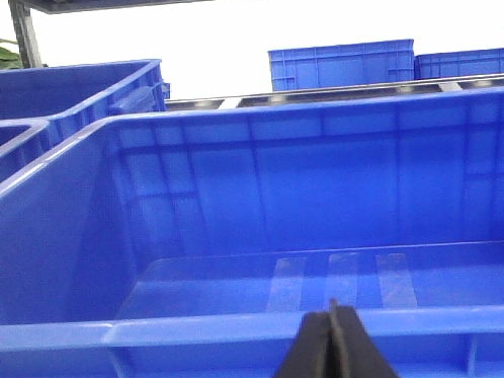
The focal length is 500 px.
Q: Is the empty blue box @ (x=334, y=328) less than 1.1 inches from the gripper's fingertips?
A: yes
